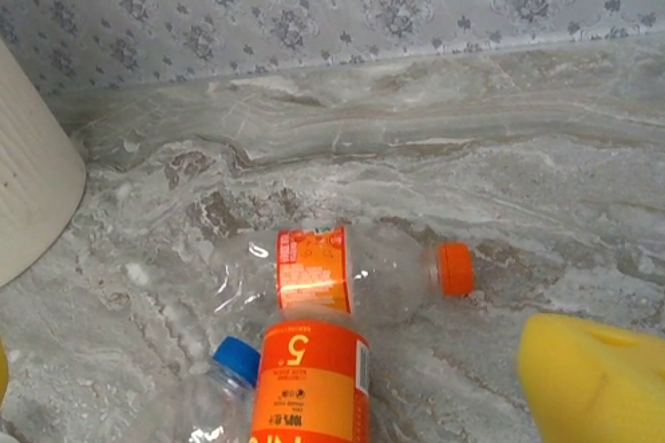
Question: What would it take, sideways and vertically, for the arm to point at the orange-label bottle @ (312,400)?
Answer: 1.0 inches to the right and 5.4 inches down to line up with the orange-label bottle @ (312,400).

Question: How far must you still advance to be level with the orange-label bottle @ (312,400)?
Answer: Around 3.9 inches forward.

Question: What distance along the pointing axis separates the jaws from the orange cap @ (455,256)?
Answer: I'd say 6.8 inches.

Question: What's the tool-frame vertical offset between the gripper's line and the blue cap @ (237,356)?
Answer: Roughly 6.2 inches down.

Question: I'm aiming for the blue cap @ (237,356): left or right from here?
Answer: Looks like left.

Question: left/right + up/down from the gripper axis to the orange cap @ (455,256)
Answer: The in-plane displacement from the gripper axis to the orange cap @ (455,256) amounts to 4.5 inches to the right and 4.4 inches down.

